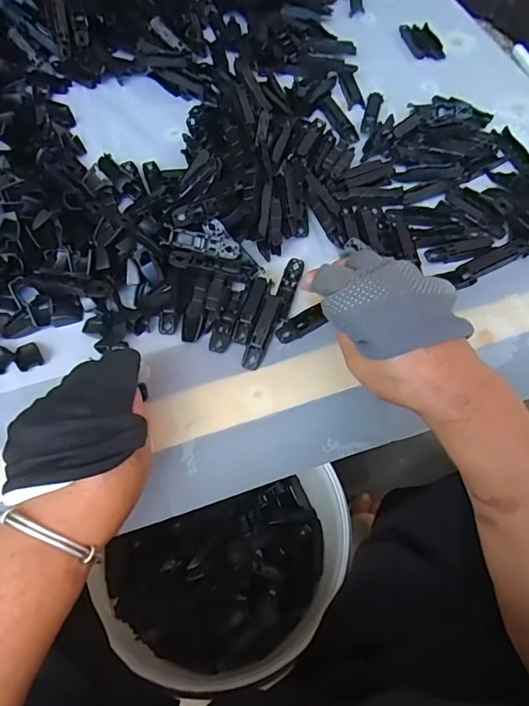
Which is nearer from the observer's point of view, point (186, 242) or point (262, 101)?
point (186, 242)

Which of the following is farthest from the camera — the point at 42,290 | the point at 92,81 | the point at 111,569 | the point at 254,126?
the point at 111,569

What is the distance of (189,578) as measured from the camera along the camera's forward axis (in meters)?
0.562

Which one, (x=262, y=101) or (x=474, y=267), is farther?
(x=262, y=101)

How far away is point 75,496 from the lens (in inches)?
10.49

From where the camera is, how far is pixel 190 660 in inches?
20.68

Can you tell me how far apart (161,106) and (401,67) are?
274 millimetres

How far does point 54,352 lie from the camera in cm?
37.7

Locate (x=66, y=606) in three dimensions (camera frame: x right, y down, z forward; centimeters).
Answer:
(-10.4, 13.3, 25.5)

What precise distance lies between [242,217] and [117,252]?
0.107 meters

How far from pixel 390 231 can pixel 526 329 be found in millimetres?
139

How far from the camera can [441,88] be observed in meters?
0.534

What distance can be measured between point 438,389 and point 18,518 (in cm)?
24.8

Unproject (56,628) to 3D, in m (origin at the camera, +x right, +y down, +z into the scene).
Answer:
(-0.107, 0.142, 0.250)

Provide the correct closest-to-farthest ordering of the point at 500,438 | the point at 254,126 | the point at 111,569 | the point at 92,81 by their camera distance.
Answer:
1. the point at 500,438
2. the point at 254,126
3. the point at 92,81
4. the point at 111,569

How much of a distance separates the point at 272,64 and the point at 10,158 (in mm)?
285

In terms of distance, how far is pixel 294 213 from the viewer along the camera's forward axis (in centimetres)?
41.7

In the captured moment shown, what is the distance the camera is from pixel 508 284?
40.5 cm

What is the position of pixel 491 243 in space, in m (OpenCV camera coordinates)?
(0.197, -0.095, 0.422)

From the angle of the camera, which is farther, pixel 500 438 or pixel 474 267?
pixel 474 267

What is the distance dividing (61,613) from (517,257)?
0.420 meters

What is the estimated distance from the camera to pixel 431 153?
47.1cm

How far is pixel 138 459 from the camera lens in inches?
11.60
